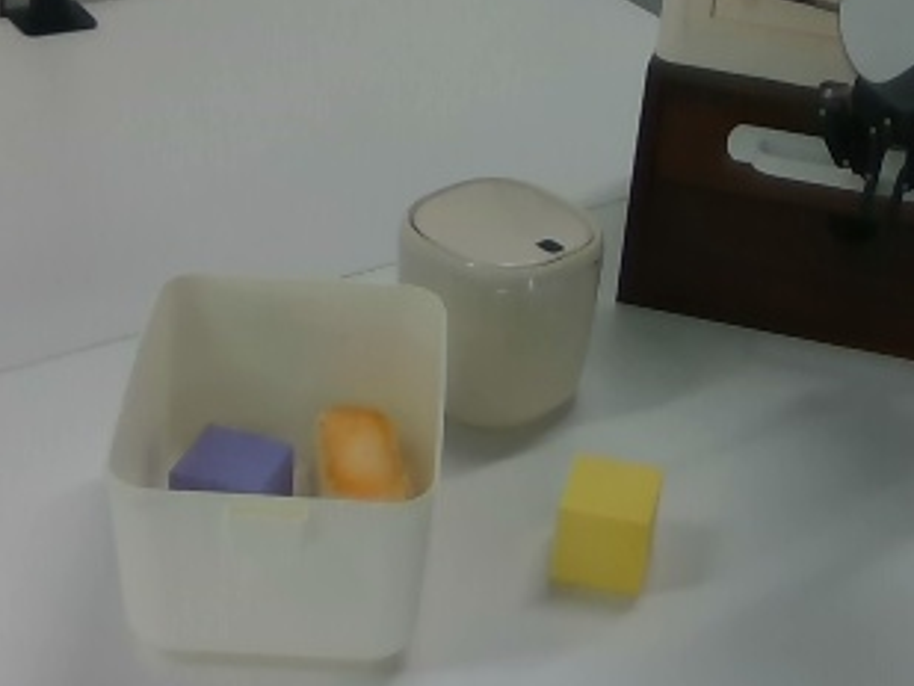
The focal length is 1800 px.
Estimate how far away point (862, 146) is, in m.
1.266
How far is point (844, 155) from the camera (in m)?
1.259
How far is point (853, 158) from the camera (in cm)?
125.9
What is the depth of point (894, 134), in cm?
123.1
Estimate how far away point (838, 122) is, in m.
1.239
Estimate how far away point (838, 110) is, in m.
1.237
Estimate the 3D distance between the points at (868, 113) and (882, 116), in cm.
1.6
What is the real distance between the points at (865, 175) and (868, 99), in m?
0.070
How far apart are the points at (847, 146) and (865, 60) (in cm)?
25.5
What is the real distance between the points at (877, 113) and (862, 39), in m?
0.234
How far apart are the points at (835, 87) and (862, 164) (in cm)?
6.3
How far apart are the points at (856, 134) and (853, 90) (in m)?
0.055
